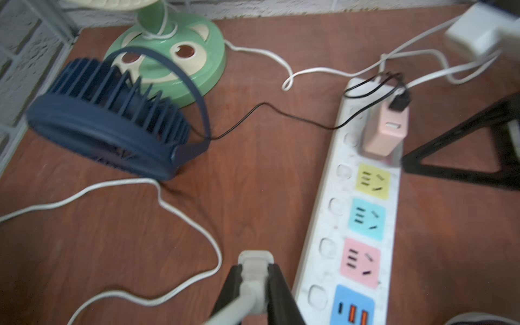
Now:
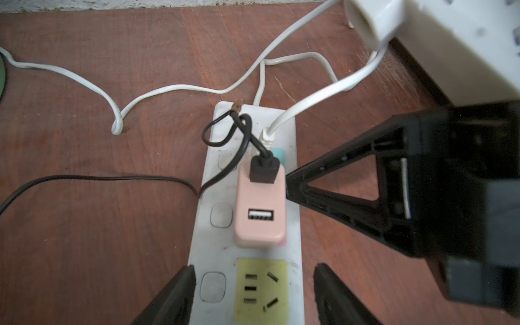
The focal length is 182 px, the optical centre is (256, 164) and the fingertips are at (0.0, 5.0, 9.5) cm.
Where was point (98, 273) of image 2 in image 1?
[273, 158]
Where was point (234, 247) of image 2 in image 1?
[357, 156]
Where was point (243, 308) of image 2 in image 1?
[360, 186]
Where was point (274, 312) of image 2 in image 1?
[379, 192]
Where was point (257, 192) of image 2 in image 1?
[392, 115]
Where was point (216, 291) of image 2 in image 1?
[345, 174]
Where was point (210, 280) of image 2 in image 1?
[342, 168]
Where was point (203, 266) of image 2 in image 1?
[338, 161]
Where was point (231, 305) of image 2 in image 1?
[354, 182]
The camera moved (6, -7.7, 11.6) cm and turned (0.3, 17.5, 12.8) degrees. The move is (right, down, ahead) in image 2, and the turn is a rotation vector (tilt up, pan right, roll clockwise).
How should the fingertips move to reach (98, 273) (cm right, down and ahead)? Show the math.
In image 1: (273, 158)
Lens distortion: small
With the camera's turn undone = (273, 158) rotated by (-0.3, -17.5, -12.8) degrees = (216, 161)
Parallax in x = 216 - 98 = 118 px
Pixels from centre = 216 - 256 = -40 px
Depth = (focal length · move right - pixels from centre · move ahead) / parallax = (182 · 6 - (-40) · 11.6) / 118 = (1092 - (-464)) / 118 = 1556 / 118 = 13.2 cm
Right of the camera ≈ -11.6 cm
Down from the camera ≈ 7.4 cm
Offset = (right, down, depth) - fingertips = (-11.6, 7.4, 13.2) - (0.0, 5.0, 9.5) = (-11.6, 2.4, 3.7) cm
Between the fingers? no
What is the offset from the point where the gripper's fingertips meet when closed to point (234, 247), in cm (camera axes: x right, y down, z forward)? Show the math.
In image 1: (357, 156)
Lens distortion: small
With the camera's turn undone = (357, 156) rotated by (-0.3, -17.5, -12.8) degrees = (290, 144)
Parallax in y = 144 - 247 = -103 px
Pixels from centre = 144 - 164 = -20 px
Depth = (focal length · move down - pixels from centre · move ahead) / parallax = (182 · (-7.7) - (-20) · 11.6) / (-103) = (-1401.4 - (-232)) / (-103) = -1169.4 / (-103) = 11.4 cm
Right of the camera ≈ -1.4 cm
Down from the camera ≈ 4.9 cm
Offset = (right, down, depth) - fingertips = (-1.4, 4.9, 11.4) - (0.0, 5.0, 9.5) = (-1.4, -0.1, 1.9) cm
Between the fingers? no
